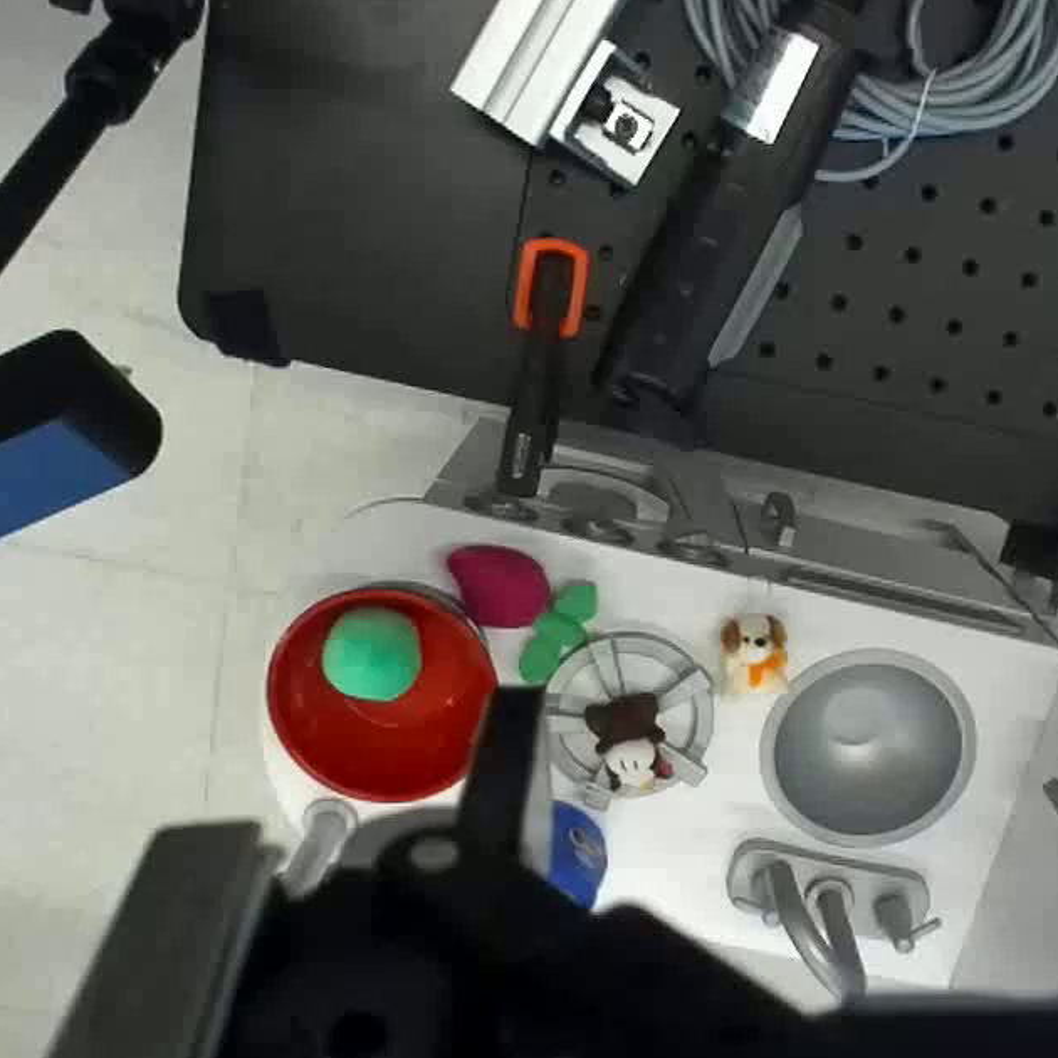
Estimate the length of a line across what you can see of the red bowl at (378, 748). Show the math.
Real size ≈ 15.7 cm
Edge pixels: (344, 792), (408, 591)
Size in pixels = √((408 − 344)² + (792 − 591)²) = 211 px
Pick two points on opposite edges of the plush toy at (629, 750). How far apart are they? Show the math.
Real size ≈ 7.0 cm
Edge pixels: (618, 697), (638, 789)
Size in pixels = √((638 − 618)² + (789 − 697)²) = 94 px
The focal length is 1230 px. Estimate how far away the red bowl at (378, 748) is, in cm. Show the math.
Depth = focal length × real size / size in pixels = 1230 × 15.7 / 211 = 91.5 cm
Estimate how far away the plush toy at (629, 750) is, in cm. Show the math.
Depth = focal length × real size / size in pixels = 1230 × 7.0 / 94 = 91.6 cm
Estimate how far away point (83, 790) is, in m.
1.506
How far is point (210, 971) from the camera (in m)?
0.098
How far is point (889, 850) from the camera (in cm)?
97.6
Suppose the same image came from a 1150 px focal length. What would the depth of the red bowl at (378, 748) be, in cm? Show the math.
Depth = focal length × real size / size in pixels = 1150 × 15.7 / 211 = 85.6 cm
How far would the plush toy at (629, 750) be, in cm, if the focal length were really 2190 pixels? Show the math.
Depth = focal length × real size / size in pixels = 2190 × 7.0 / 94 = 163.1 cm
